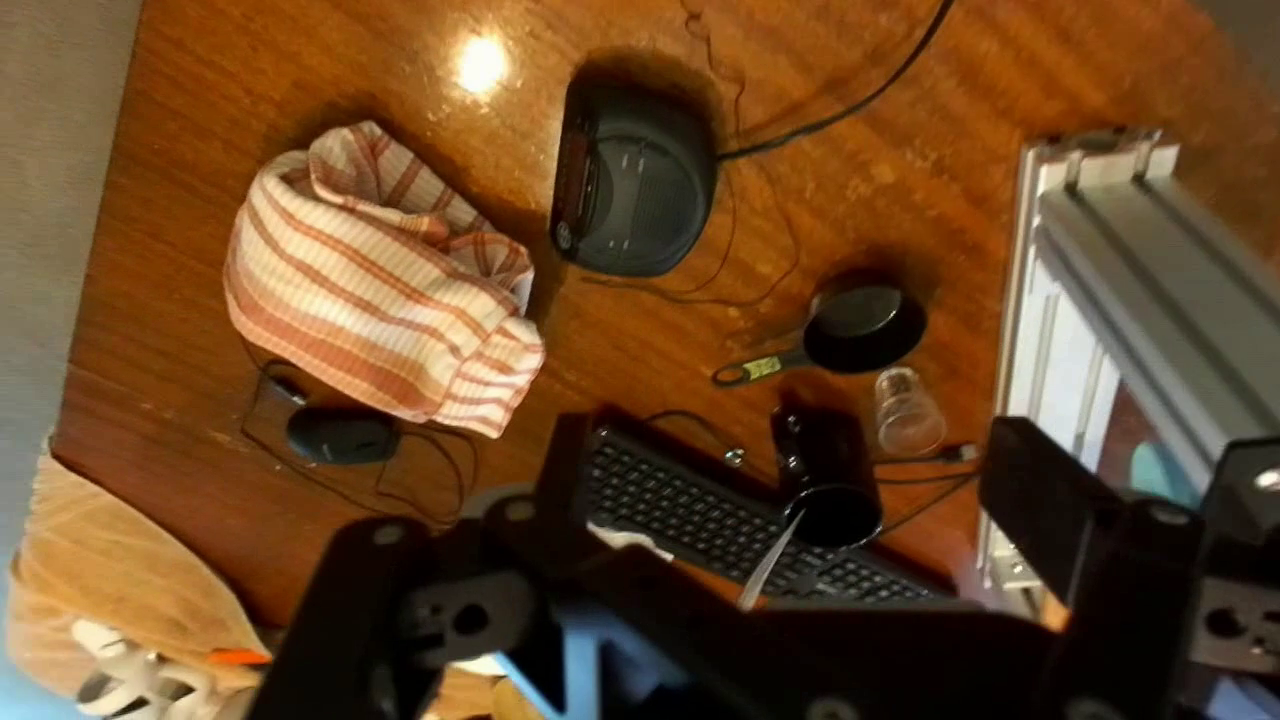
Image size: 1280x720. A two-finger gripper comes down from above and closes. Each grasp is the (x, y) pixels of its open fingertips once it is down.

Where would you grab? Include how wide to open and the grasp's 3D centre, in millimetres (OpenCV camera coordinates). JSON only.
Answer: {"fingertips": [[773, 485], [879, 472]], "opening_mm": 90, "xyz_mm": [156, 101, 637]}

